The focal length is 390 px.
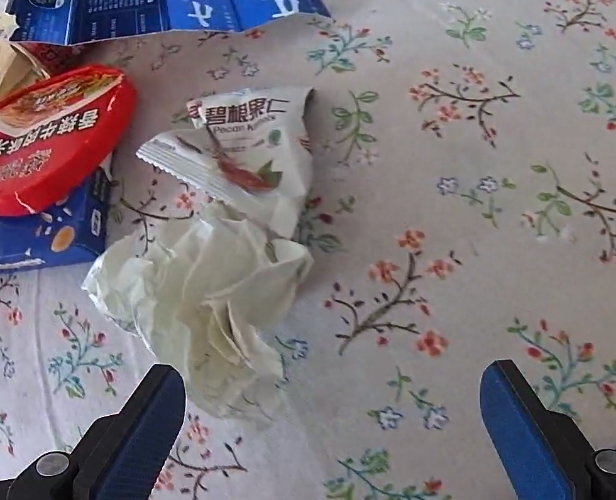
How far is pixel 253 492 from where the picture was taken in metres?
0.163

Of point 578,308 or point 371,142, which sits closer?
point 578,308

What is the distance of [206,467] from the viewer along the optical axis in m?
0.170

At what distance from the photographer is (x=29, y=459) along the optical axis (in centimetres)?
18.4

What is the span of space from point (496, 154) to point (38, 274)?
0.245 meters

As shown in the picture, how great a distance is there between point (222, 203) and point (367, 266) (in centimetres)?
6.4

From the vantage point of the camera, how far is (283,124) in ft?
0.635

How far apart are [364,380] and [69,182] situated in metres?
0.165

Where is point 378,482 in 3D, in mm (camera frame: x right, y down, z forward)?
(26, 89, 155)

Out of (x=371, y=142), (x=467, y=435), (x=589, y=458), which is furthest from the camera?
(x=371, y=142)

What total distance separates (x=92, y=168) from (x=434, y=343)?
179 millimetres

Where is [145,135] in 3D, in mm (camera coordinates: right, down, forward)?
(-91, -63, 234)

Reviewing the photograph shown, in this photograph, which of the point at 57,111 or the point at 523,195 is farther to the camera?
the point at 57,111

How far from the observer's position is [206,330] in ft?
0.499

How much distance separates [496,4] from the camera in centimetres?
22.3

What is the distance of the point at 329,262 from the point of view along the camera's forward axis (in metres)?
0.190

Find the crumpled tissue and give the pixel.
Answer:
(210,299)

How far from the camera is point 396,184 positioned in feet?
0.643
